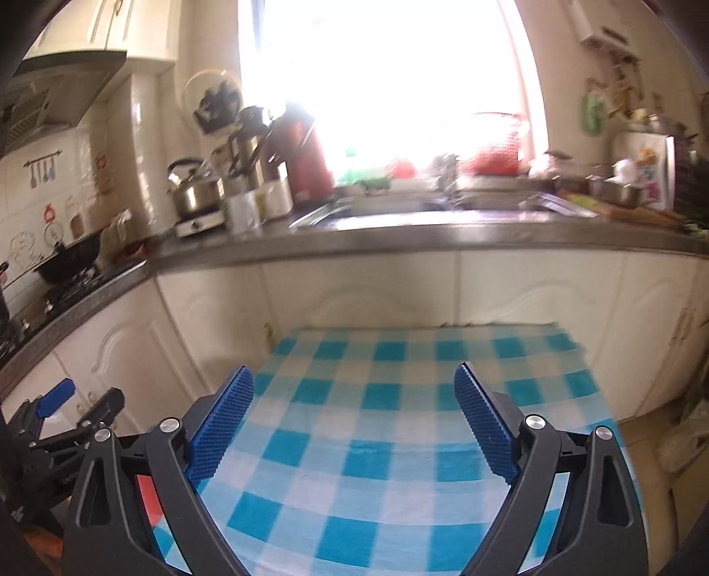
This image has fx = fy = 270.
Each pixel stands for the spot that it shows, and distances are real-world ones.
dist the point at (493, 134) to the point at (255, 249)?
Best guess: 79.5cm.
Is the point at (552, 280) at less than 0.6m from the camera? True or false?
true
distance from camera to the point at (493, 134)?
69.2cm, roughly.
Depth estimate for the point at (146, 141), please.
Roughly 75.2cm from the viewpoint.
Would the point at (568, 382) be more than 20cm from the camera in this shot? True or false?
true
